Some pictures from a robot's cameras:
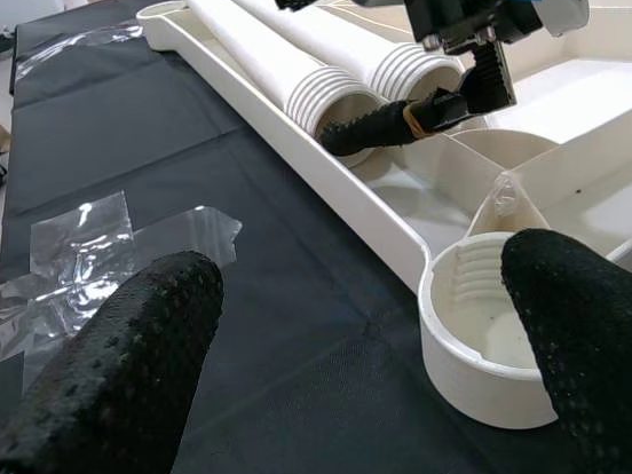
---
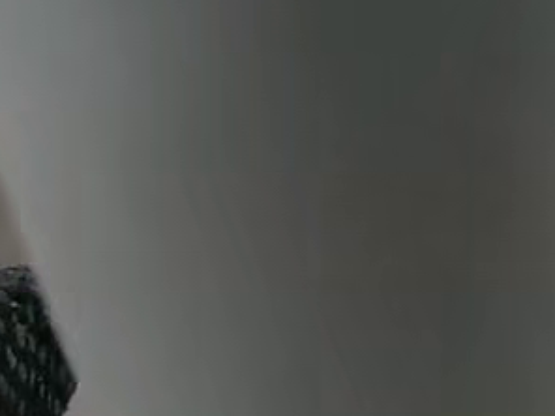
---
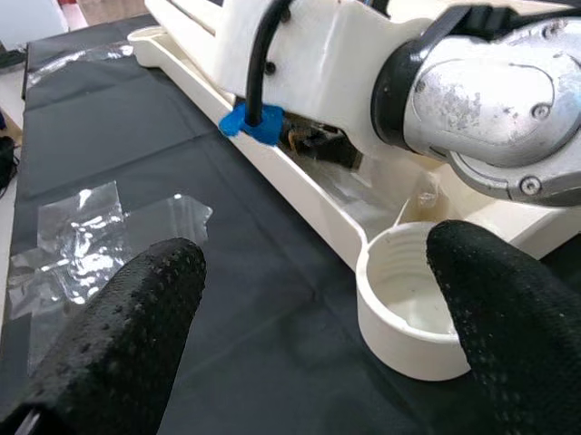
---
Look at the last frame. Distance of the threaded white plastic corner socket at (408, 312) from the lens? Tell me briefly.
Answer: Looks like 7.1 inches.
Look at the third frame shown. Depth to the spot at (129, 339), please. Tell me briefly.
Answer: Approximately 2.5 inches.
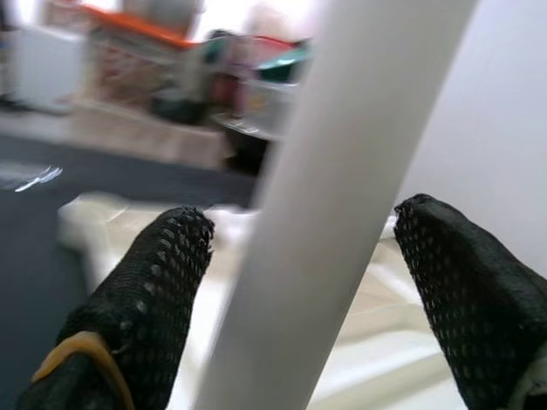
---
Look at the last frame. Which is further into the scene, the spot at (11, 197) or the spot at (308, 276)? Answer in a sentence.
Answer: The spot at (11, 197) is the farther one.
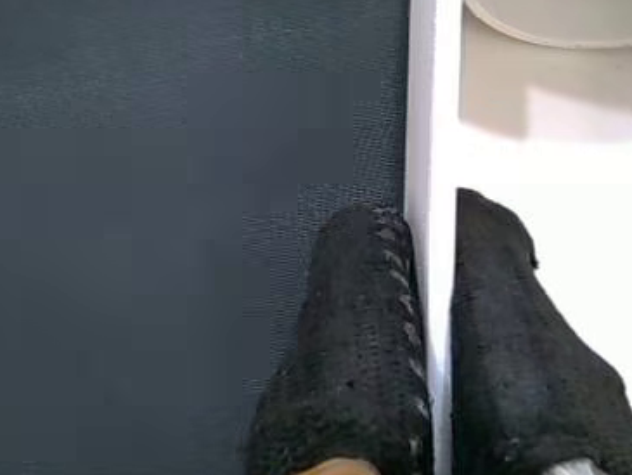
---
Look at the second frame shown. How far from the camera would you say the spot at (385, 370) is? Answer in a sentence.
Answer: It's roughly 1.8 inches from the lens.
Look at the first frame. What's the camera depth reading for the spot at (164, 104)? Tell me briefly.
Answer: Estimated at 16.5 inches.
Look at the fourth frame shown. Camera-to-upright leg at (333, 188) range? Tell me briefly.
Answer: About 3.3 inches.
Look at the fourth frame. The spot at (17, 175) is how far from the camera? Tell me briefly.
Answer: 18.8 inches.
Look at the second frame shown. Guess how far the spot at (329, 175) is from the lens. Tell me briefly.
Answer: Around 1.7 inches.
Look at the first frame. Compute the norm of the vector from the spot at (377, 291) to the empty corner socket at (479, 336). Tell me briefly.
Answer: Straight line: 2.0 inches.
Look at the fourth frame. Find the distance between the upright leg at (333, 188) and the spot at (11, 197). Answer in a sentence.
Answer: It comes to 18.7 inches.
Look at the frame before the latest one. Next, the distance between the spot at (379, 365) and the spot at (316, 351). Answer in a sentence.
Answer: I'd say 10.5 inches.
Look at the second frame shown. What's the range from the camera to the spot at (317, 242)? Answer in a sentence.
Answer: It's about 1.7 inches away.
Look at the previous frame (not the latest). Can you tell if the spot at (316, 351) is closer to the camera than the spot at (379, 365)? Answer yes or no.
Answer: yes
